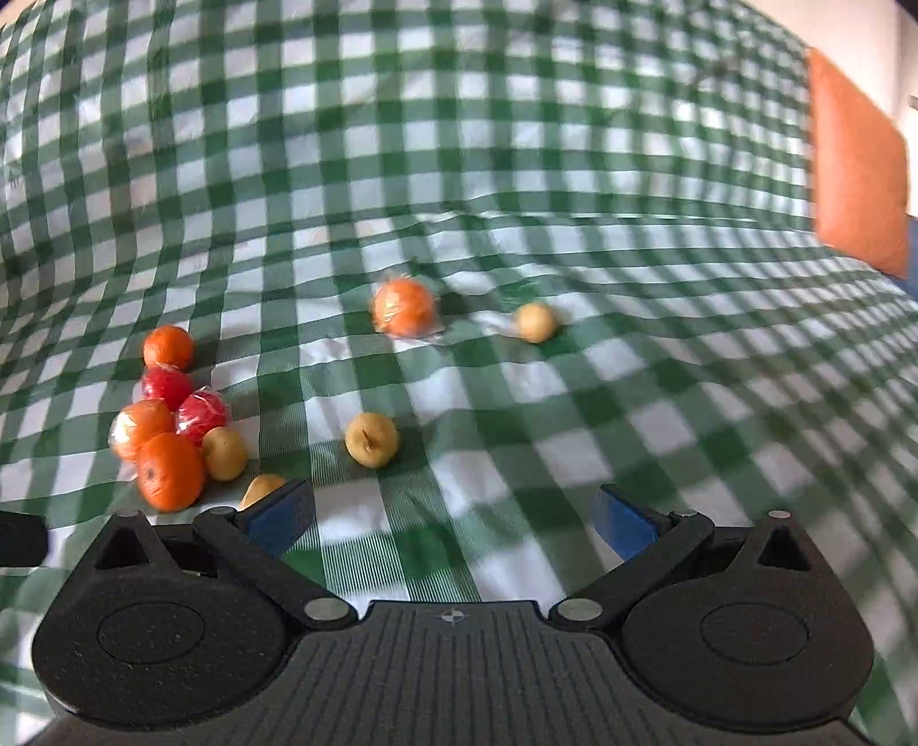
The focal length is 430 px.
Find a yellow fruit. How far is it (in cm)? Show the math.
Location: (372, 440)
Opposite edges: (352, 419), (392, 459)
Apparent span = sqrt((392 - 352)^2 + (459 - 419)^2) = 57 px
Real span: about 2.7 cm
Distance from the camera = focal length * real span / apparent span = 430 * 2.7 / 57 = 20.4 cm
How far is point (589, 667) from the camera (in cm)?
4.5
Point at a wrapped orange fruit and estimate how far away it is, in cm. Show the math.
Location: (403, 308)
Opposite edges: (370, 307), (436, 307)
Apparent span = 436 - 370 = 66 px
Real span: about 4.2 cm
Distance from the camera = focal length * real span / apparent span = 430 * 4.2 / 66 = 27.4 cm
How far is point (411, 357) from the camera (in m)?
0.25
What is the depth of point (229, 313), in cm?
28.8
